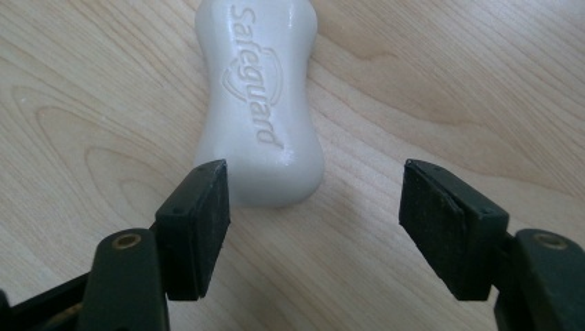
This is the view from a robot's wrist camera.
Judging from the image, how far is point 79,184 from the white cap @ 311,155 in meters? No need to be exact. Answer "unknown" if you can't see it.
unknown
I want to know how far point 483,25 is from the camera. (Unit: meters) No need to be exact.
0.15 meters
